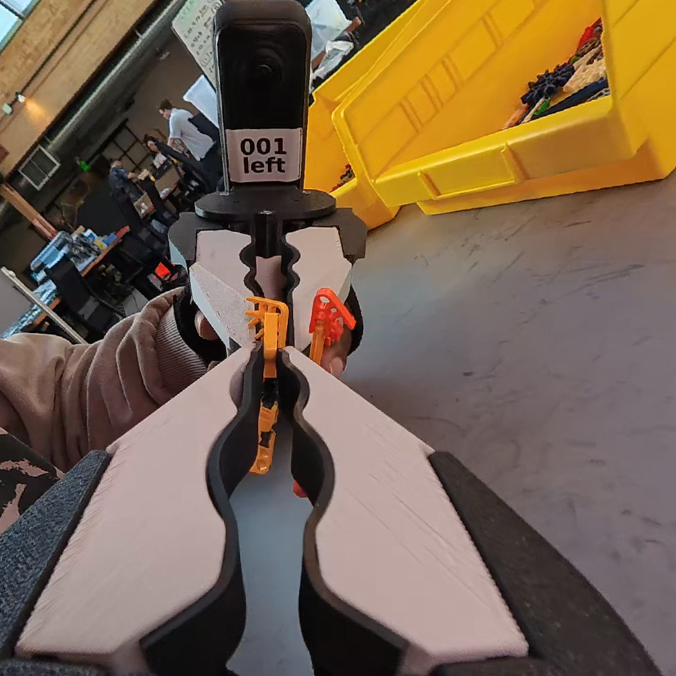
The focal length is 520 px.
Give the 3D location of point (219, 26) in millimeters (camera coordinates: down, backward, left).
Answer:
(-132, -243, 54)

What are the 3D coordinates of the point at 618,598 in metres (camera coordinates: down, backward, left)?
(0.072, -0.142, -0.074)

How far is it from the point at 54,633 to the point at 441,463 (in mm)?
67

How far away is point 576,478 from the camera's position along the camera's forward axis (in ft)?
0.584

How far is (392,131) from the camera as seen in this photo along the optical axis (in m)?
0.425

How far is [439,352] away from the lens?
286 mm

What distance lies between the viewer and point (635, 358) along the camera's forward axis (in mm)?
205

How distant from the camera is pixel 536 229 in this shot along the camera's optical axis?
321 mm

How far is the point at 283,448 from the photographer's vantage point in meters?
0.314

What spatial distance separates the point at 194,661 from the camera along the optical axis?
0.206 feet

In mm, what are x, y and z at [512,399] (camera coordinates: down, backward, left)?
(29, -225, -71)

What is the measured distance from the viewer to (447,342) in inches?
11.40

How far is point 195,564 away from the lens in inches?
2.70
